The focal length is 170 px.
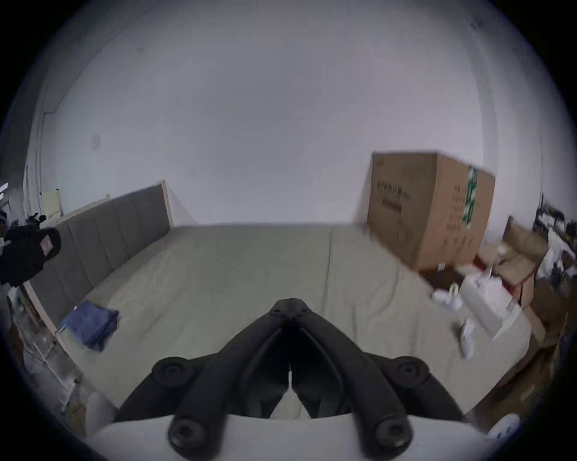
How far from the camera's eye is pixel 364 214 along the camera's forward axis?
114.1cm

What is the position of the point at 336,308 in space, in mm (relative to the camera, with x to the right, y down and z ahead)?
(146, 236, 476)

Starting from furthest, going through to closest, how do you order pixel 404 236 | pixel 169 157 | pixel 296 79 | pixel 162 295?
pixel 169 157 > pixel 296 79 > pixel 404 236 > pixel 162 295

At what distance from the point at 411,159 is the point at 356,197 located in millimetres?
522

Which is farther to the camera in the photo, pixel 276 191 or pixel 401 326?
pixel 276 191

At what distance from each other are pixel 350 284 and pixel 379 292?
108mm

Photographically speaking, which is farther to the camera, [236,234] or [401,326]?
[236,234]

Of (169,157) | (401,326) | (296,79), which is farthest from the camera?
(169,157)

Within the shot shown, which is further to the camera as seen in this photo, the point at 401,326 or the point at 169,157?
the point at 169,157

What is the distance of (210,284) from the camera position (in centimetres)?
58.1

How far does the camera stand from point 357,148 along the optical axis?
3.168 ft

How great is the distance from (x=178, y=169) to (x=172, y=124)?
0.361m

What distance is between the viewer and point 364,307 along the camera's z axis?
1.526 feet

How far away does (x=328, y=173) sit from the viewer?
104.5 centimetres

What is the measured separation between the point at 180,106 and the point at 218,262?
3.784 feet

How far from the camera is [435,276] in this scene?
1.802 ft

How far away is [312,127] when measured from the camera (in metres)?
0.930

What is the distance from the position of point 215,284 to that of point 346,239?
2.293 ft

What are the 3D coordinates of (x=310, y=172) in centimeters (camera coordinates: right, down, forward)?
(14.3, -37.3, 104.7)

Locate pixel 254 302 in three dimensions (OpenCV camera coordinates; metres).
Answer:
(-0.108, 0.229, 0.504)

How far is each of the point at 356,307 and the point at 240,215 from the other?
96.4 cm

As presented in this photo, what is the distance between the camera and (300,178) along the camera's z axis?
1063 mm

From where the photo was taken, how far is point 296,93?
0.836 metres
